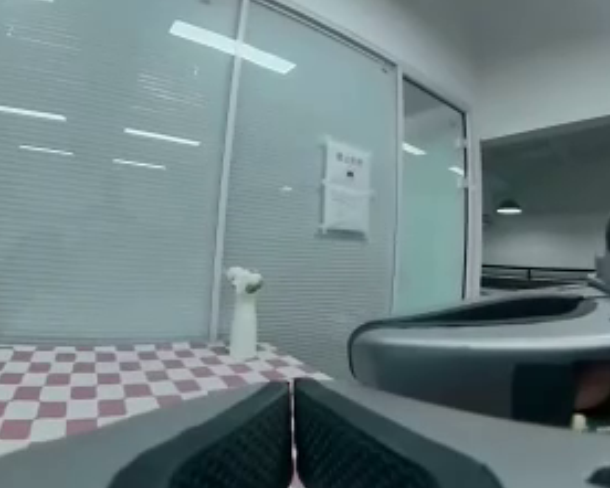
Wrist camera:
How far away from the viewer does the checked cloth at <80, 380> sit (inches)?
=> 29.6
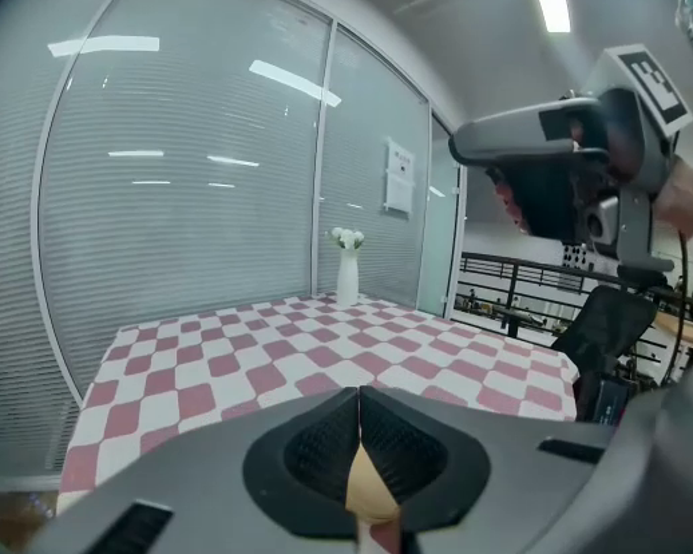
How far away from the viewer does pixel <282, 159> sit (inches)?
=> 30.2
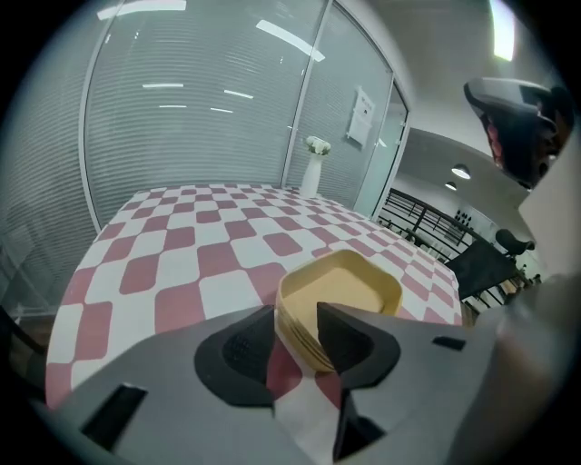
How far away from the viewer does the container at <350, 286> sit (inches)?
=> 7.8
